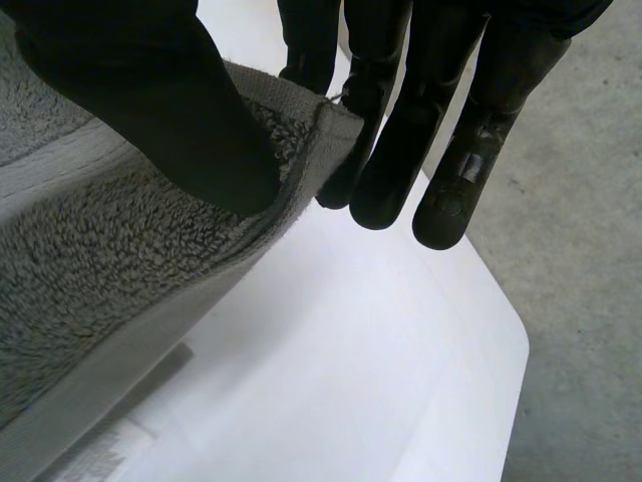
**camera distance: the spot at pixel (346, 237) less than the spot at pixel (315, 443)?**
Nope.

**camera distance: the spot at pixel (598, 129) less than the spot at pixel (463, 240)?**
Yep.

**camera distance: the spot at pixel (472, 223) less than the spot at pixel (291, 369)?**
Nope.

**Between the spot at pixel (466, 317) and the spot at pixel (291, 369), how far is it?**
Approximately 31.5 cm.

**camera to the spot at pixel (466, 317) distance pls**
52.9 cm.

